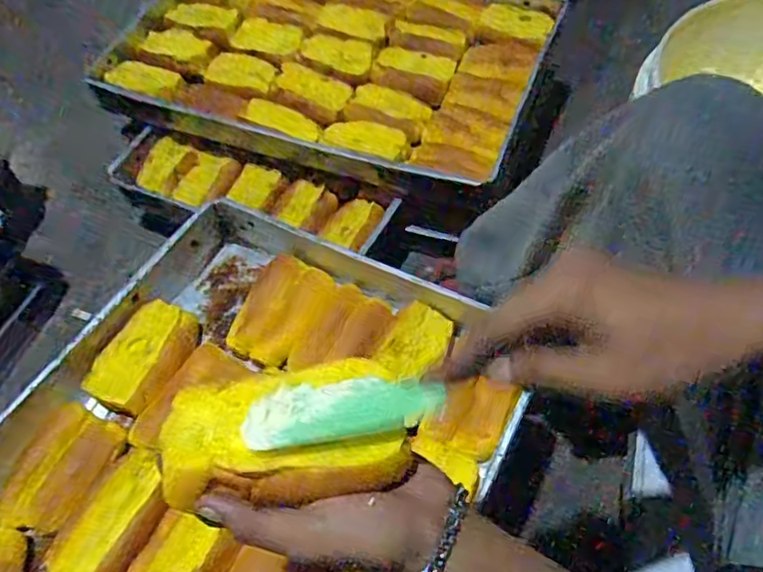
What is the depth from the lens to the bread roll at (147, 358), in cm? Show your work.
Opposite edges: (182, 309), (100, 404)
Real size parallel to the image plane ≈ 12.5 cm
Size in the image = sqrt((182 - 100)^2 + (404 - 309)^2) = 125 px
Focal length ≈ 600 px
Depth = focal length * real size / size in the image = 600 * 12.5 / 125 = 60.0 cm
